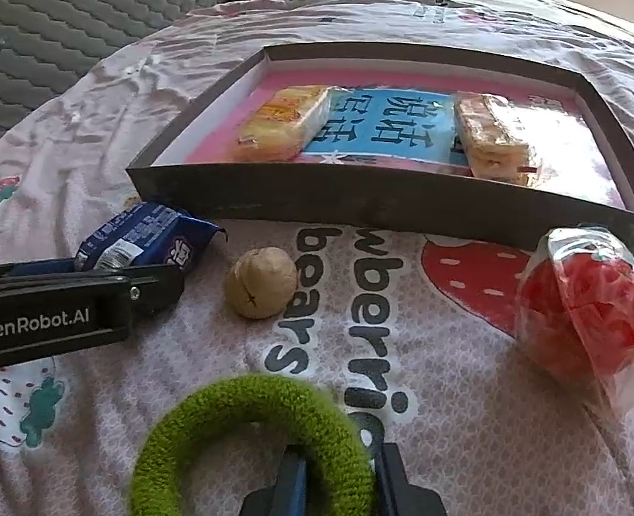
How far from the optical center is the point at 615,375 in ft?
0.310

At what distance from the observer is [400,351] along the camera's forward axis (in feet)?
0.489

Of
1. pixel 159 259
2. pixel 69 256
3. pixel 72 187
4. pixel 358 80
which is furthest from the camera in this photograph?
pixel 358 80

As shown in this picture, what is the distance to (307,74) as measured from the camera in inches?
14.91

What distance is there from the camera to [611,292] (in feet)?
0.316

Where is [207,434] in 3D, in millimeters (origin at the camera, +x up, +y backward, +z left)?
(-57, -123, 37)

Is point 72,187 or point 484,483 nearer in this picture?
point 484,483

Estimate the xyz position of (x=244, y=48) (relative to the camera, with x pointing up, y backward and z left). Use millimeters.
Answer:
(289, -497, 99)

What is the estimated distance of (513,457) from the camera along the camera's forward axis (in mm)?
108

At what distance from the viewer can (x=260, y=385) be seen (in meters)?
0.125

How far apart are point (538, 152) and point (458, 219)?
10.9 cm

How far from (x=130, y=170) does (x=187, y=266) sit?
0.090 metres

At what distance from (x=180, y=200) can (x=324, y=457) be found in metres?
0.181

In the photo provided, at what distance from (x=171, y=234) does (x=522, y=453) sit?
0.172 metres

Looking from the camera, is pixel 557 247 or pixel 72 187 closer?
pixel 557 247

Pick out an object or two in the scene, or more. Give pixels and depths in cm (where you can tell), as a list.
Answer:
- fuzzy green knitted ring (252, 489)
- brown walnut (260, 290): 16.9 cm

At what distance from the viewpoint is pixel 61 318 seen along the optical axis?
0.318ft

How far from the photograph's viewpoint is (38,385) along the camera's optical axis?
0.161m
